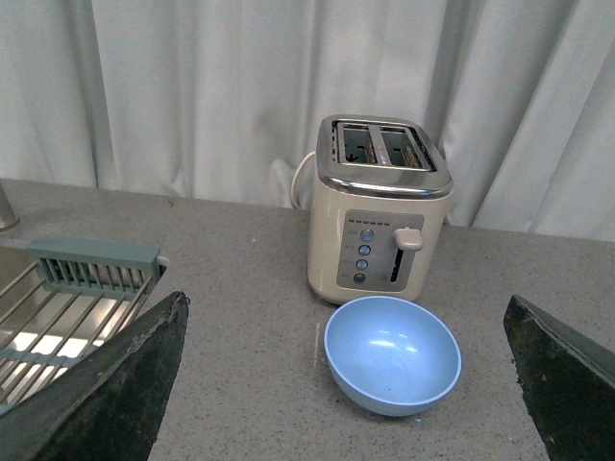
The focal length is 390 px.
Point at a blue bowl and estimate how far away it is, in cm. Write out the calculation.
Location: (391, 353)
Opposite edges: (352, 301), (431, 407)
Apparent span = sqrt((431 - 352)**2 + (407 - 301)**2) = 132 px
Actual span ~ 13.8 cm
Depth = focal length * actual span / apparent span = 390 * 13.8 / 132 = 40.8 cm
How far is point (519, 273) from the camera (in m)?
0.586
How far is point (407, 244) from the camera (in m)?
0.398
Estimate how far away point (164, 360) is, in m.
0.085
